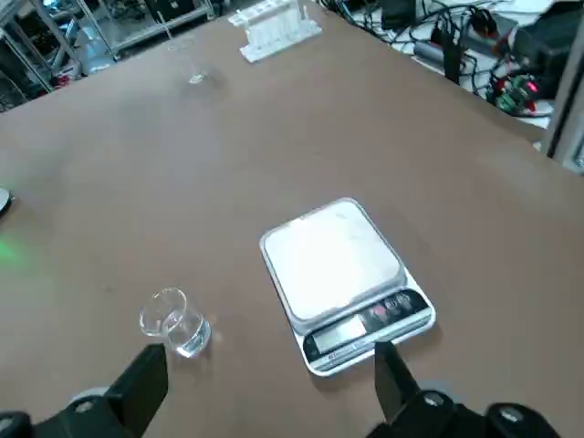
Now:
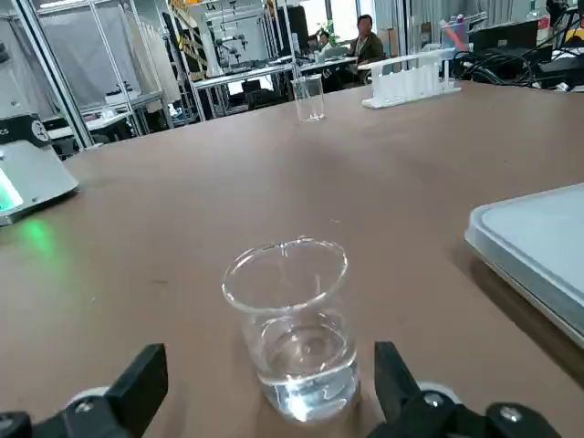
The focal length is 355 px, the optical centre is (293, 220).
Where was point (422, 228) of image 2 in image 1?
[254, 229]
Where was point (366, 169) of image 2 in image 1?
[232, 163]
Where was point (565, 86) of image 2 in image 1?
[392, 34]
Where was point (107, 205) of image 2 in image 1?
[46, 218]
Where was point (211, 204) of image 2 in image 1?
[128, 212]
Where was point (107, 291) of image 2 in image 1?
[81, 302]
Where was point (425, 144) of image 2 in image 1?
[275, 128]
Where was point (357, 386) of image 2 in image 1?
[211, 336]
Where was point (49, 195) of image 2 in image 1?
out of view
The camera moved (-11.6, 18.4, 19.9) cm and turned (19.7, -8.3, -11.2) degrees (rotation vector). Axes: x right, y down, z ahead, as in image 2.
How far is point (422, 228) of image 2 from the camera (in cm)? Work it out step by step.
In image 1: (254, 229)
Lens distortion: small
Without the rotation = (254, 229) rotated by (-19.7, 8.3, 11.2) degrees = (291, 353)
Parallax in x = 291 - 422 = -131 px
Pixels from centre = 291 - 293 = -2 px
Depth = (focal length * move right - pixels from centre * move ahead) / parallax = (355 * (-11.6) - (-2) * 19.9) / (-131) = (-4118 - (-39.8)) / (-131) = -4078.2 / (-131) = 31.1 cm
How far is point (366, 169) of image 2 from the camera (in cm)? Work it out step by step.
In image 1: (232, 163)
Lens distortion: small
Without the rotation = (232, 163) rotated by (-19.7, 8.3, 11.2) degrees = (284, 280)
Parallax in y = 280 - 169 = 111 px
Pixels from centre = 280 - 220 = 60 px
Depth = (focal length * move down - pixels from centre * move ahead) / parallax = (355 * 18.4 - 60 * 19.9) / 111 = (6532 - 1194) / 111 = 5338 / 111 = 48.1 cm
